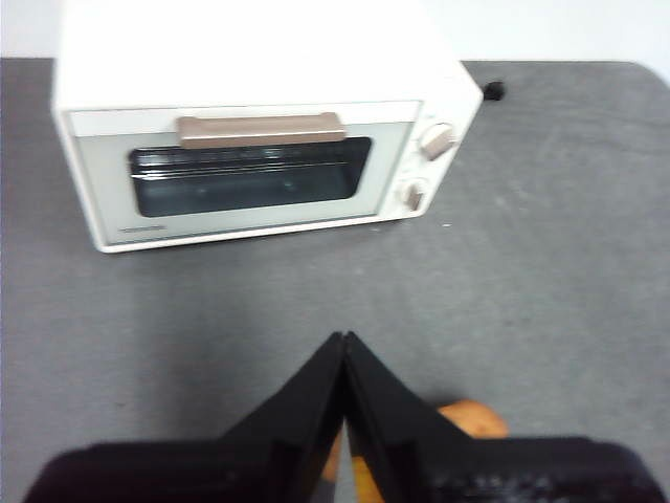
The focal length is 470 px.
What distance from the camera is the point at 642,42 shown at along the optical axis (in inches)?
39.00

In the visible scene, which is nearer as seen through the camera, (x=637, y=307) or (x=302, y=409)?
(x=302, y=409)

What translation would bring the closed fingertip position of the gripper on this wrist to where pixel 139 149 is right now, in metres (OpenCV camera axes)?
(-0.166, -0.113, 0.264)

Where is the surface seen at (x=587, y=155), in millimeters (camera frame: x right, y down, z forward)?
(402, -159, 784)

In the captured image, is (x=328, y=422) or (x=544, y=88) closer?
(x=328, y=422)

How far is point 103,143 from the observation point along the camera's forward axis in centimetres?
37.2

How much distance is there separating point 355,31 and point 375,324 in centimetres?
30.1

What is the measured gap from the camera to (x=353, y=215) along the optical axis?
0.553m

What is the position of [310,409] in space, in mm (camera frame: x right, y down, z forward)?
(-6, 29, 88)

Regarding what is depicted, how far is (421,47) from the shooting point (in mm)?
479

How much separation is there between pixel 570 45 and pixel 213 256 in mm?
835

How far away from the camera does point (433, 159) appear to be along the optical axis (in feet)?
1.574

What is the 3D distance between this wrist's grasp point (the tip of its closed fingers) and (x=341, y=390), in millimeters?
10

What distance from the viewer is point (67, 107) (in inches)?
13.35

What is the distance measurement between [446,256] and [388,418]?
526 millimetres

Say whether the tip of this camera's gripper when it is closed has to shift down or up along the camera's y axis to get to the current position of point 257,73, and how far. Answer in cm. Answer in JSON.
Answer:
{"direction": "up", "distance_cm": 18.0}

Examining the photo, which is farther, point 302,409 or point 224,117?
point 224,117

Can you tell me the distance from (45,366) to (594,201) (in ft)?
2.376

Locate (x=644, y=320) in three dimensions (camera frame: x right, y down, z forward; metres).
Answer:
(0.373, 0.084, 0.592)

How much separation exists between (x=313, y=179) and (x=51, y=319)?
28.5 centimetres

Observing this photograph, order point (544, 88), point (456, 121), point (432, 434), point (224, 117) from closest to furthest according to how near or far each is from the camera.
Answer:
point (432, 434) < point (224, 117) < point (456, 121) < point (544, 88)

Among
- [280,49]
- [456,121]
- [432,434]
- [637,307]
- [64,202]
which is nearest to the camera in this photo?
[432,434]

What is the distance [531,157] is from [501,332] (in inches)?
13.38

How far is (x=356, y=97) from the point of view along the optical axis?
0.408 meters

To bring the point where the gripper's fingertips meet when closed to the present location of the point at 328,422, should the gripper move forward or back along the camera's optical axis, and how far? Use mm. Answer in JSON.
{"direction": "back", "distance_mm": 26}

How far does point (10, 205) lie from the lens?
52.2 centimetres

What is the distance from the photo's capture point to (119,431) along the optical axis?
0.408 meters
